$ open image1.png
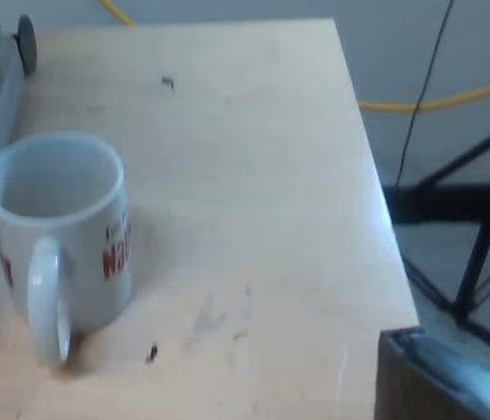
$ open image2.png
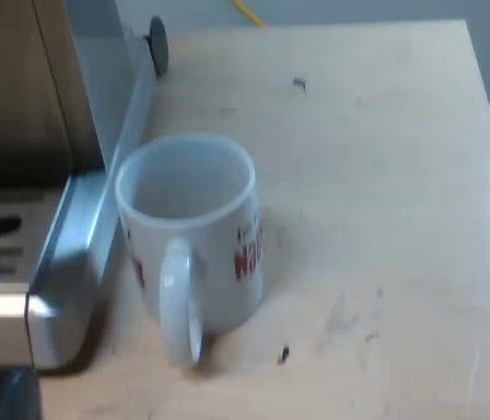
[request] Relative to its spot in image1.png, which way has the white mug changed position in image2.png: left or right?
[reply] right
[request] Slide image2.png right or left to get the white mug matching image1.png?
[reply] left
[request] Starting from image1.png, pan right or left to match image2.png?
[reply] left
